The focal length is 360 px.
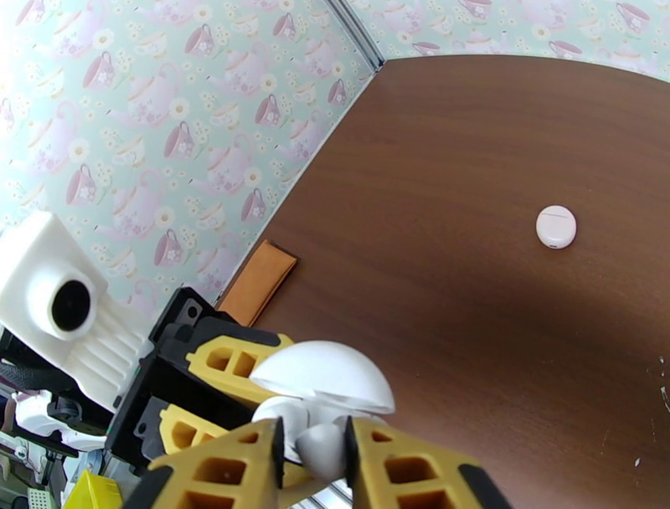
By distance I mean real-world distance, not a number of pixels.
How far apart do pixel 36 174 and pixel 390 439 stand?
1.925ft

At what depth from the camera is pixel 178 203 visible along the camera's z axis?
577 mm

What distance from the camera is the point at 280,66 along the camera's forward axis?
0.63m

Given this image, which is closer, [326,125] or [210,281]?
[210,281]

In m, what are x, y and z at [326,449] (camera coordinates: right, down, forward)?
(0.001, 0.048, 0.079)

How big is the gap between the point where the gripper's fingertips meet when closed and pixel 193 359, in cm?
6.7

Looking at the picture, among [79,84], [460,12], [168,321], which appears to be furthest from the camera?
[460,12]

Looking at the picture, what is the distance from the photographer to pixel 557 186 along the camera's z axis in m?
0.34

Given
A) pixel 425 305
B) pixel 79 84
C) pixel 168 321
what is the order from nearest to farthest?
pixel 168 321 < pixel 425 305 < pixel 79 84

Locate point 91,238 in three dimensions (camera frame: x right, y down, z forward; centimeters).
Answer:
(-37.6, -3.1, 48.5)

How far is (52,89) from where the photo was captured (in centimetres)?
37.0

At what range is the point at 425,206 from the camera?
447 mm

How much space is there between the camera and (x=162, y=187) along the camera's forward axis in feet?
1.81

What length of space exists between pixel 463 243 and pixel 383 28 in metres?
0.58

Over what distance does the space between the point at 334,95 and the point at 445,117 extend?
12.29 inches

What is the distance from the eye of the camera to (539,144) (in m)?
0.38

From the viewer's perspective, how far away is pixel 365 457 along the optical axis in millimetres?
67

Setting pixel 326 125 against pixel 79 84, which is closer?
pixel 79 84

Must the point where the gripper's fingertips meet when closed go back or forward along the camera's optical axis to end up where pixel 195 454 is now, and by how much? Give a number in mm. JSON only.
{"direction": "back", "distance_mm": 23}

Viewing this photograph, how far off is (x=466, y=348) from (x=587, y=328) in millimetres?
131

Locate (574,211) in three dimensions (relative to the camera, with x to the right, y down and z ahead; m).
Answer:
(0.288, -0.052, 0.315)

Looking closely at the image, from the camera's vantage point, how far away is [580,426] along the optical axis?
8.36 inches

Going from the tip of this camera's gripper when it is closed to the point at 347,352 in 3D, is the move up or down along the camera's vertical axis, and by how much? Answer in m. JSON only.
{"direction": "up", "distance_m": 0.020}

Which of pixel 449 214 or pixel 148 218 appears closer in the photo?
pixel 449 214

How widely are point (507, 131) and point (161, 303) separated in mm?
641

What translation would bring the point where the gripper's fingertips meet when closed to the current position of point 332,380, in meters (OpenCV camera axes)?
(0.001, -0.014, 0.006)

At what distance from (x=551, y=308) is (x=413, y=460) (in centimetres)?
30.2
